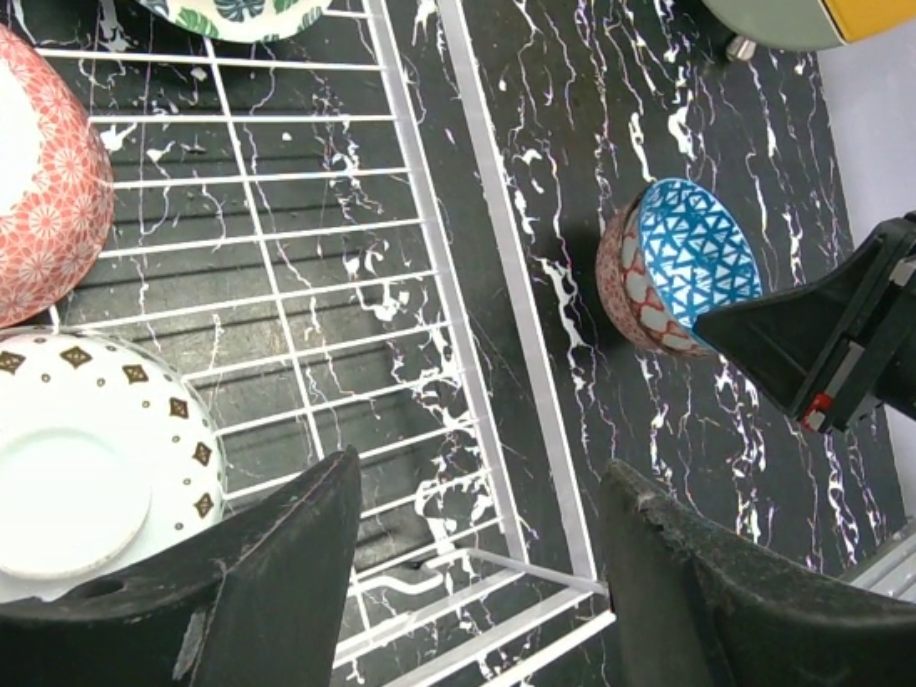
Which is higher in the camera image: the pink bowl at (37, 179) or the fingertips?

the pink bowl at (37, 179)

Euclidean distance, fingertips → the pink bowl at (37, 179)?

17.2 cm

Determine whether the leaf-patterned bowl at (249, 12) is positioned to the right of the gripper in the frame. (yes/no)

no

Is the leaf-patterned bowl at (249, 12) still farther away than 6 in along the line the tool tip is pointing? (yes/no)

yes

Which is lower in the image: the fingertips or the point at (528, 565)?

the point at (528, 565)

